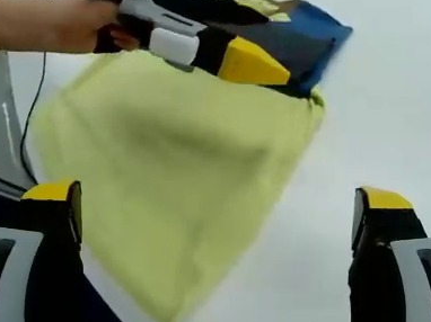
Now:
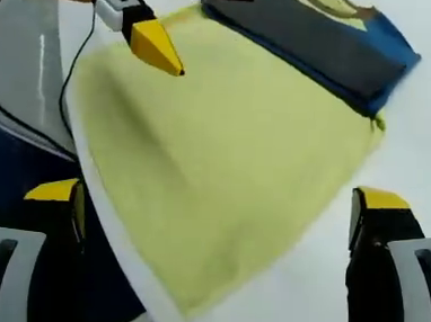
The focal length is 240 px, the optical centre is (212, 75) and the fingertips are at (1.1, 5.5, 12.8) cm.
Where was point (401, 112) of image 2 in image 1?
[338, 85]
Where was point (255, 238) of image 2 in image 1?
[214, 238]
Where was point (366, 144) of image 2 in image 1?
[307, 124]
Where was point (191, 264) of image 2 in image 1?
[159, 274]
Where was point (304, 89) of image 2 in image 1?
[233, 89]
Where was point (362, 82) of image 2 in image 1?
[291, 67]
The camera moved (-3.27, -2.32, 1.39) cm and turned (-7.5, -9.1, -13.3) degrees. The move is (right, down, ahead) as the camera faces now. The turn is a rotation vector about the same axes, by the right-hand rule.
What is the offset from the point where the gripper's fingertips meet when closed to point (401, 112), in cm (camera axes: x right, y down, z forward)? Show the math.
Same point in image 1: (338, 85)
Lens distortion: too large to triangulate
Estimated depth ≈ 19.6 cm
Right of the camera ≈ 20.1 cm
Down from the camera ≈ 3.9 cm
From the fingertips = (right, down, depth) - fingertips = (20.1, 3.9, 19.6) - (1.1, 5.5, 12.8) = (19.0, -1.6, 6.8) cm
Between the fingers? no
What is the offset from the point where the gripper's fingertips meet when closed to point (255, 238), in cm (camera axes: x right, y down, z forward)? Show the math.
Same point in image 1: (214, 238)
Lens distortion: too large to triangulate
Estimated depth ≈ 14.8 cm
Right of the camera ≈ 3.2 cm
Down from the camera ≈ 12.3 cm
From the fingertips = (right, down, depth) - fingertips = (3.2, 12.3, 14.8) - (1.1, 5.5, 12.8) = (2.1, 6.8, 2.0) cm
Between the fingers? no
